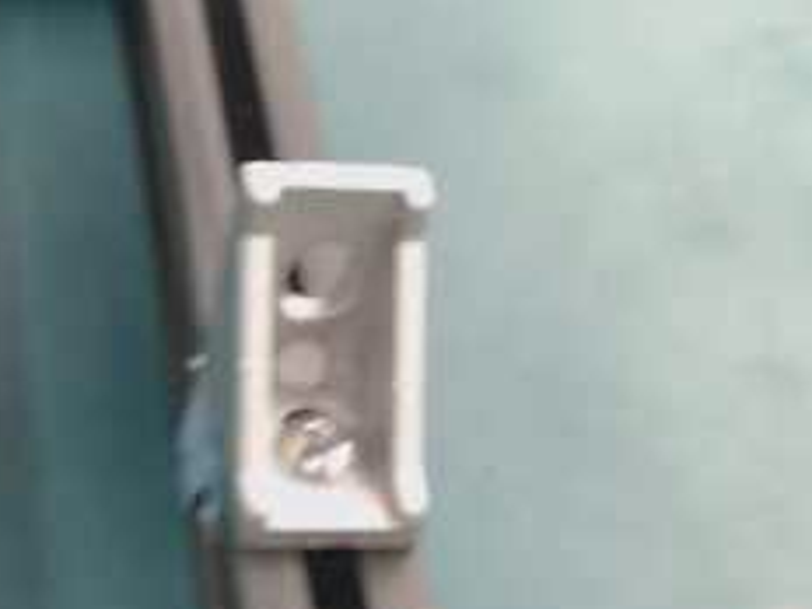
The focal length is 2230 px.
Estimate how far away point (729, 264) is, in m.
0.324
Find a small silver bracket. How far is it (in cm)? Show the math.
Position in the image: (323, 358)
Endpoints: (319, 542), (328, 164)
Apparent size = √((328 - 319)² + (542 - 164)²) = 378 px
Actual size ≈ 3.8 cm
Depth = focal length · actual size / apparent size = 2230 · 3.8 / 378 = 22.4 cm
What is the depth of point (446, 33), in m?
0.353
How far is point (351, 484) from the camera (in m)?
0.226
